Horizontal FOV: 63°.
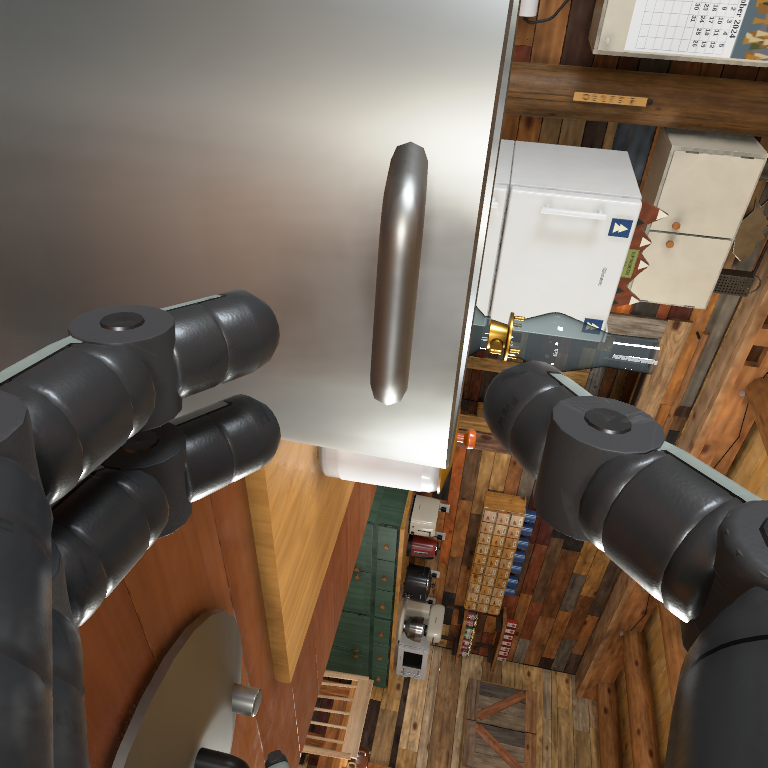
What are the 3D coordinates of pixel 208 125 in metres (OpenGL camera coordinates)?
(-0.050, 0.073, -0.179)

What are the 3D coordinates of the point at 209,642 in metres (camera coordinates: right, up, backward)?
(-0.149, -0.221, -0.538)

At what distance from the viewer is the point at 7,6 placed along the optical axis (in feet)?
0.606

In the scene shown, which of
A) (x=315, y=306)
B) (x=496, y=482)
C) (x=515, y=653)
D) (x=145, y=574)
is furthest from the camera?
(x=515, y=653)

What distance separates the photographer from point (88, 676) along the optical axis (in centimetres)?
39.1

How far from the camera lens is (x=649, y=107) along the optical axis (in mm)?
2663

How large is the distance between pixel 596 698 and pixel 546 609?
106.6cm

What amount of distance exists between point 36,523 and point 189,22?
6.35 inches

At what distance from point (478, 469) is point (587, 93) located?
8.357 ft

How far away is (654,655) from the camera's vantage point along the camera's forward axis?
4.611 m

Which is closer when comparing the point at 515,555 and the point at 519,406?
the point at 519,406

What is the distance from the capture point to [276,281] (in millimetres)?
192

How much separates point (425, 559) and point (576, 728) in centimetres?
200.2

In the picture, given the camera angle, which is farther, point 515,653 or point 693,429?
point 515,653

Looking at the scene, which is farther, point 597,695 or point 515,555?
point 597,695

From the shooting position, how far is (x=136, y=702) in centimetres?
46.2

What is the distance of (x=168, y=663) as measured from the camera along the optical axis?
0.480 m

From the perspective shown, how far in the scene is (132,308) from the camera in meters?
0.107

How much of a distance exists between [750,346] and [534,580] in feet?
8.572

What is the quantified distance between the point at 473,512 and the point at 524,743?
1983mm

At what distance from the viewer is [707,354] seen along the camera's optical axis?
3510 mm

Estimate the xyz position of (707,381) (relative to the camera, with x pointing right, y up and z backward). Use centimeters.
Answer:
(184.7, 1.4, -360.2)

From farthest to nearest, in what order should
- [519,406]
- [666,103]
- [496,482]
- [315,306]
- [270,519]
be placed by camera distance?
[496,482], [666,103], [270,519], [315,306], [519,406]
